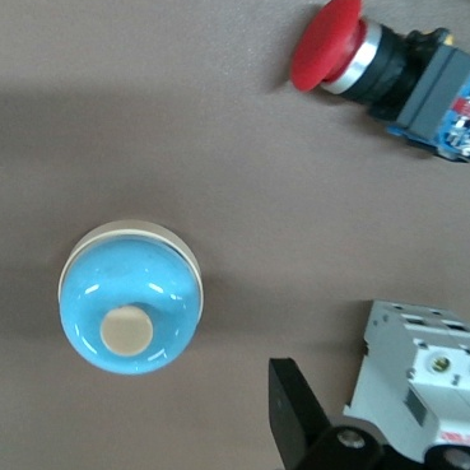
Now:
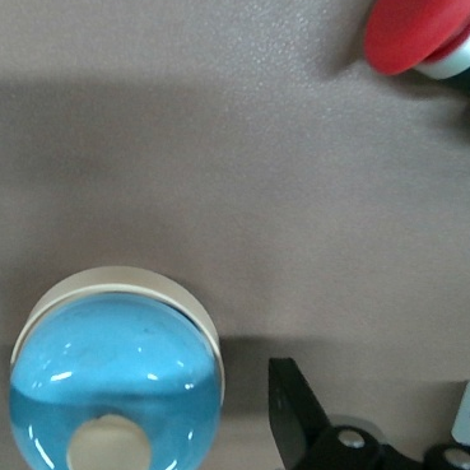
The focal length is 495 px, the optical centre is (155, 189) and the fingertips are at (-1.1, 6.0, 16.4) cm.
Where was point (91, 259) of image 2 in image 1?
[112, 214]
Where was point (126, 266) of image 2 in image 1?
[136, 219]
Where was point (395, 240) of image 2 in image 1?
[319, 201]
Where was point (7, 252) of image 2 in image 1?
[54, 210]
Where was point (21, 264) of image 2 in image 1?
[63, 218]
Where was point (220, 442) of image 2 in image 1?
[194, 345]
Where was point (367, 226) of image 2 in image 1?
[300, 191]
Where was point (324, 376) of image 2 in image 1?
[274, 297]
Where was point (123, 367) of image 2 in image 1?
[135, 279]
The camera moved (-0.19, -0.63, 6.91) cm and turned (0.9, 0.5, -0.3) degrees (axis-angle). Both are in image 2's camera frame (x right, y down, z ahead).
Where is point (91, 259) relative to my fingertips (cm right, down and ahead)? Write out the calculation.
In image 1: (112, 214)
Lens distortion: small
Without the rotation = (112, 214) rotated by (-0.9, -0.5, 0.3) degrees = (107, 222)
Shift in y = 222 - 259 = -37 px
Pixels from centre = 222 - 189 = 33 px
Depth = (focal length · move down - pixels from centre · move ahead) / shift = (495 · (-0.63) - 33 · 6.91) / (-37) = (-311.85 - 228.03) / (-37) = -539.88 / (-37) = 14.6 cm
Right of the camera = (x - centre x) · depth / focal length = (91 - 155) · 14.6 / 495 = -1.9 cm
Down from the camera = (y - centre y) · depth / focal length = (259 - 189) · 14.6 / 495 = 2.1 cm
Offset = (right, down, depth) - fingertips = (-1.9, 2.1, 14.6) - (-1.1, 6.0, 16.4) = (-0.8, -3.9, -1.8) cm
Between the fingers? no
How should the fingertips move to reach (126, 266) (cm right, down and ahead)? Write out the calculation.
In image 1: (136, 219)
Lens distortion: small
Without the rotation = (136, 219) rotated by (-0.9, -0.5, 0.3) degrees = (131, 227)
Shift in y = 227 - 266 = -39 px
Pixels from centre = 227 - 189 = 38 px
Depth = (focal length · move down - pixels from centre · move ahead) / shift = (495 · (-0.63) - 38 · 6.91) / (-39) = (-311.85 - 262.58) / (-39) = -574.43 / (-39) = 14.7 cm
Right of the camera = (x - centre x) · depth / focal length = (126 - 155) · 14.7 / 495 = -0.9 cm
Down from the camera = (y - centre y) · depth / focal length = (266 - 189) · 14.7 / 495 = 2.3 cm
Offset = (right, down, depth) - fingertips = (-0.9, 2.3, 14.7) - (-1.1, 6.0, 16.4) = (0.2, -3.7, -1.7) cm
Between the fingers? no
